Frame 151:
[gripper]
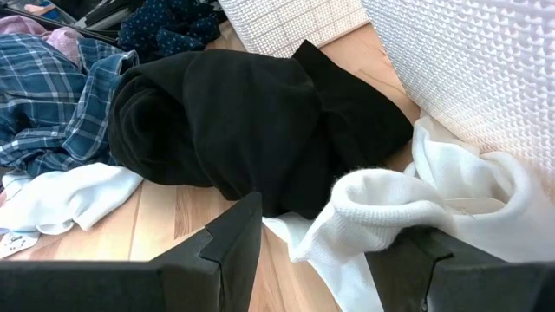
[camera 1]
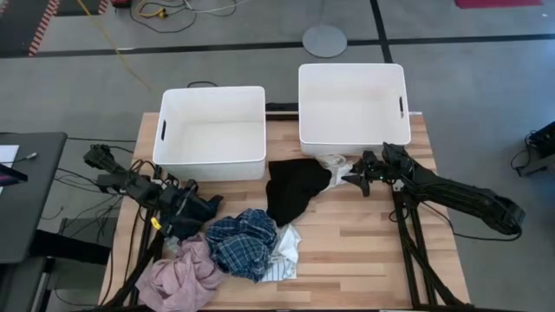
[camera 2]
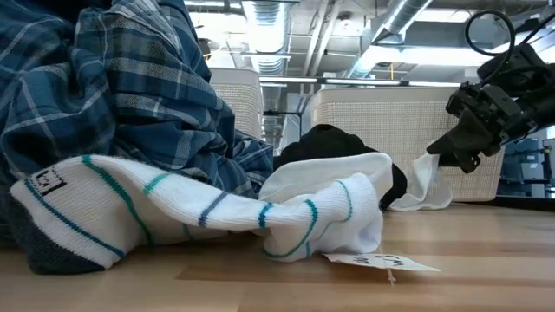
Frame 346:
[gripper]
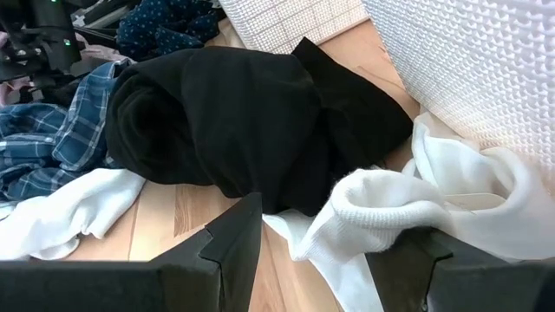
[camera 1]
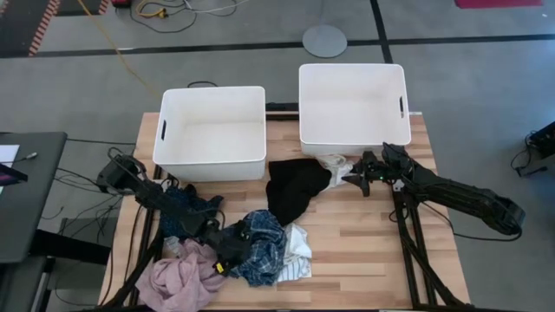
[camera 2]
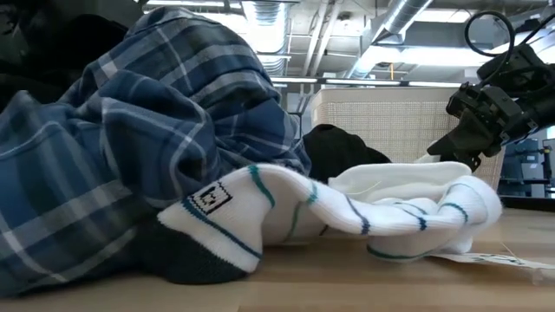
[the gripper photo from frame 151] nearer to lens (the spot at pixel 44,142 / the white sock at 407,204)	the white sock at 407,204
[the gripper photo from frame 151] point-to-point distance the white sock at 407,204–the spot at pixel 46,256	34.7cm
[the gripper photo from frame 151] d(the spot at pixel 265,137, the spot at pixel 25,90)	36.4cm
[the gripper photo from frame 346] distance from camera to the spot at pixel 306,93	17.7cm
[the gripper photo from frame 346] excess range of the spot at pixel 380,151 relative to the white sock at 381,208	15.6cm
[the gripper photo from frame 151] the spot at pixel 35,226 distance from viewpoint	29.3cm
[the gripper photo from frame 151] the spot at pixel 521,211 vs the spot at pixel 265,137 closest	the spot at pixel 521,211
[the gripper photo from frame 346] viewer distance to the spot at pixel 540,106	11.8cm
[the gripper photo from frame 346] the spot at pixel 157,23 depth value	52.3cm
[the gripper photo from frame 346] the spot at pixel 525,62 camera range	11.2cm
